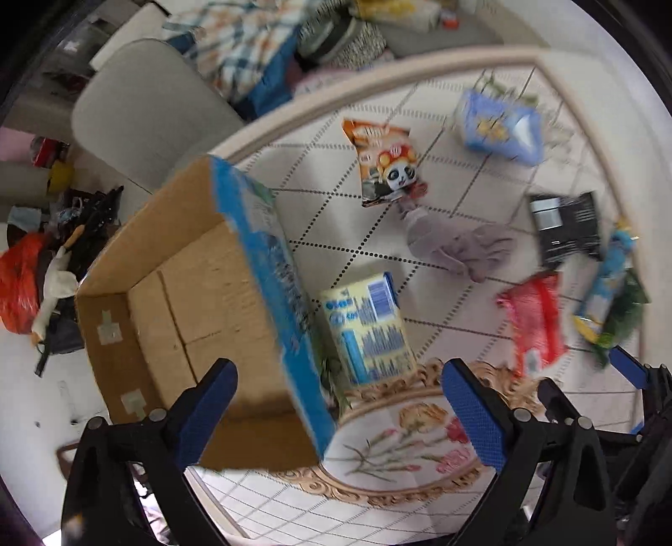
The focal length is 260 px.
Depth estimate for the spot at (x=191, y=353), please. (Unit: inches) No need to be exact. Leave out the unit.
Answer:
11
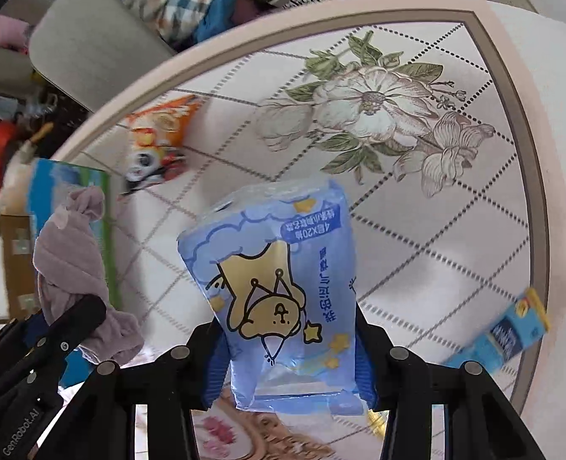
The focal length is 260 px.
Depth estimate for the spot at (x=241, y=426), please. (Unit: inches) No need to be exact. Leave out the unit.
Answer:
9
